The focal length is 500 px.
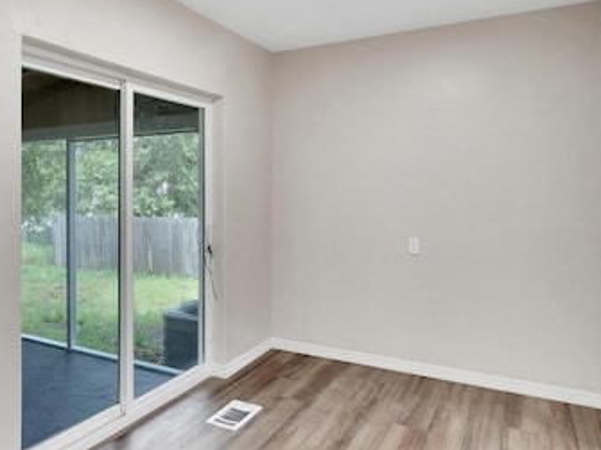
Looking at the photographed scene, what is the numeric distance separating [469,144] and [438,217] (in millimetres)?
576

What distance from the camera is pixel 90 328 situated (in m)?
2.76

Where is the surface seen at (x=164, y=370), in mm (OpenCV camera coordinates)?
(-939, 973, 3414)

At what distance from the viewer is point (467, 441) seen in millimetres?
3137

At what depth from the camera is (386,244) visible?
415 centimetres

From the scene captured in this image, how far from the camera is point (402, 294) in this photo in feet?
13.6

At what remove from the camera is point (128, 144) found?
2.89m

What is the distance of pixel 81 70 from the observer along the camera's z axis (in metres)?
2.50

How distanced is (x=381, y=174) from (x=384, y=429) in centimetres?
183

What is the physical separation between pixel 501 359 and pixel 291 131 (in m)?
2.29

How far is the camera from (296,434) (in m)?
3.05

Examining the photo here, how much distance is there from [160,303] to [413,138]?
2.24 metres

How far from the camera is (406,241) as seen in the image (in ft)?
13.4

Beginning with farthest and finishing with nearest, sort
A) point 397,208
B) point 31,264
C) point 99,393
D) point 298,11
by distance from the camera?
1. point 397,208
2. point 298,11
3. point 99,393
4. point 31,264

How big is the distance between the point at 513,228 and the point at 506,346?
2.70ft

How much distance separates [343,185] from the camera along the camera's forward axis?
166 inches

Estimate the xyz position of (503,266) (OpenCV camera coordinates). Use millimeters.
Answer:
(1364, 260, 3872)

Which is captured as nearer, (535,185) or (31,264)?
(31,264)

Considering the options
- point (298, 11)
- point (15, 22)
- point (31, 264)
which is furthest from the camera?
point (298, 11)

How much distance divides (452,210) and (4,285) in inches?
121

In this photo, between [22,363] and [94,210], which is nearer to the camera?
[22,363]

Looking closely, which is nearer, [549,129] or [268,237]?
[549,129]

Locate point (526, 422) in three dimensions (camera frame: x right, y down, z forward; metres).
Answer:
(1.30, 1.15, 3.44)
